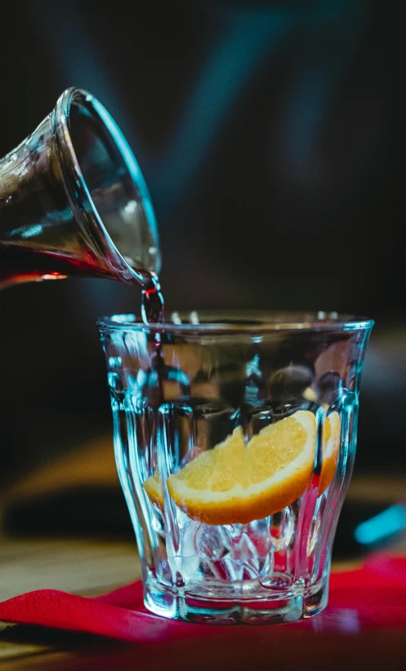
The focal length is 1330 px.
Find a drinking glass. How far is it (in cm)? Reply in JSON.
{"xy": [235, 457], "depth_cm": 39.9}
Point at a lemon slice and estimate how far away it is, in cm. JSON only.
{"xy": [247, 473], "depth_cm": 39.6}
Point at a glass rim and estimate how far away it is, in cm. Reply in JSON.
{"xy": [241, 322], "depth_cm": 47.9}
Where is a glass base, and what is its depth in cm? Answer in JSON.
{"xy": [237, 604], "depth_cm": 39.8}
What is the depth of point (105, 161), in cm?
48.7
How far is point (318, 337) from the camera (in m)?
0.40
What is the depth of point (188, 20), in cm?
53.2
